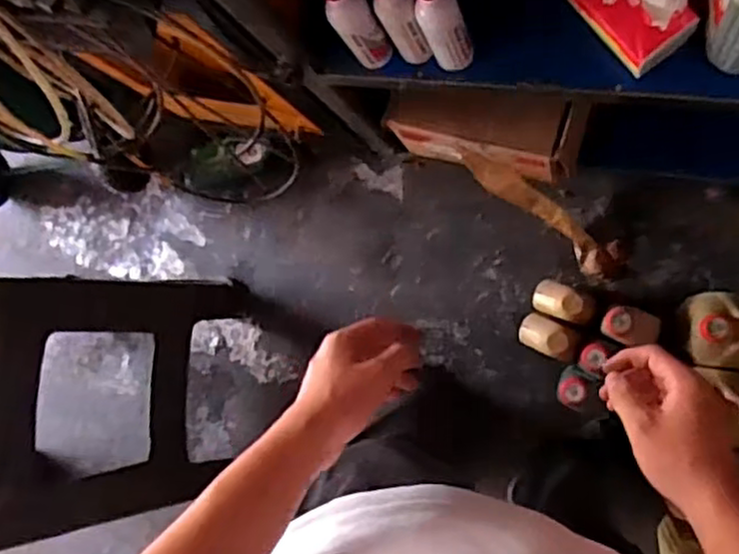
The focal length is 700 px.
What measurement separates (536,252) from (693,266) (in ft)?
1.020

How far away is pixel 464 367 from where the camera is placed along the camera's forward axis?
1.402 m

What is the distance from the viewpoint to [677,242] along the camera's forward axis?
51.71 inches

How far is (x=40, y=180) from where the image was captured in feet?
5.662

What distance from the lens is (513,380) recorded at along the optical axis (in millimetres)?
1361

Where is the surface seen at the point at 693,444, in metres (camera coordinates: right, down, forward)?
(0.224, 0.116, 0.452)

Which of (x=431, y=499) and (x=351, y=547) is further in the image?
(x=431, y=499)

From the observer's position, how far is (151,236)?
64.40 inches

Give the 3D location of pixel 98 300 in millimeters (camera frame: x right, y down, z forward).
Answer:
(-426, 40, 1197)

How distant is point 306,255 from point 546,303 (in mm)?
571

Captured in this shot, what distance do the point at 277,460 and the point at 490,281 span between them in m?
0.979

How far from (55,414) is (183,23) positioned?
3.377 ft

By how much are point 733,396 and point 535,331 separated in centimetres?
33.4

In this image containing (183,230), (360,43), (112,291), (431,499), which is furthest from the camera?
(183,230)

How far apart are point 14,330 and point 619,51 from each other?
90.0 centimetres

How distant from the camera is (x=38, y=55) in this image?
89.4 centimetres

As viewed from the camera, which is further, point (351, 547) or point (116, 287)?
point (116, 287)

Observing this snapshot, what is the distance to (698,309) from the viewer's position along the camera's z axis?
1055 mm

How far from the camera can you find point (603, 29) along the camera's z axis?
84.9 cm

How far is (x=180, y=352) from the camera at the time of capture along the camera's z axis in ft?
4.456

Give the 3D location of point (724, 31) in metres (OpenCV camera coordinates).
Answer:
(0.410, -0.285, 0.764)

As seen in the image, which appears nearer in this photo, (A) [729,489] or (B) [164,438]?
(A) [729,489]

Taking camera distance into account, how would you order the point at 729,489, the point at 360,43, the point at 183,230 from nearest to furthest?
the point at 729,489, the point at 360,43, the point at 183,230
